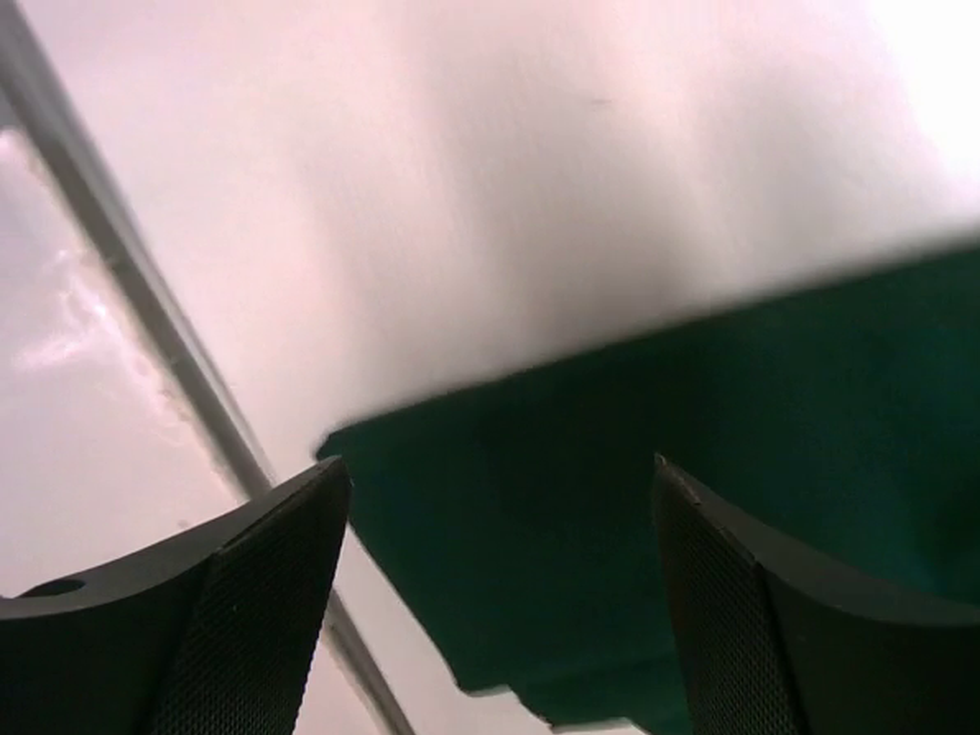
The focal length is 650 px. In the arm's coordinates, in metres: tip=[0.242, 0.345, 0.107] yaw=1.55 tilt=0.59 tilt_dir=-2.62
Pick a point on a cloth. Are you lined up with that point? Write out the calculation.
Cloth: at (739, 428)
Where the gripper would land: (588, 363)
Error right in the picture: about 0.052 m
Error up in the picture: about -0.016 m
Picture right, in the arm's axes = (cos(yaw), sin(yaw)) = (cos(1.55), sin(1.55)) = (0.021, 1.000)
Picture up, in the arm's axes = (-sin(yaw), cos(yaw)) = (-1.000, 0.021)
Move = error right * picture right + error up * picture up = 0.052 * (0.021, 1.000) + (-0.016) * (-1.000, 0.021) = (0.017, 0.052) m
New position = tip + move = (0.242, 0.345) + (0.017, 0.052) = (0.259, 0.397) m
Distance to move = sqrt(0.017^2 + 0.052^2) = 0.055 m
Lined up (within 0.02 m)? 0.055 >= 0.02, so no
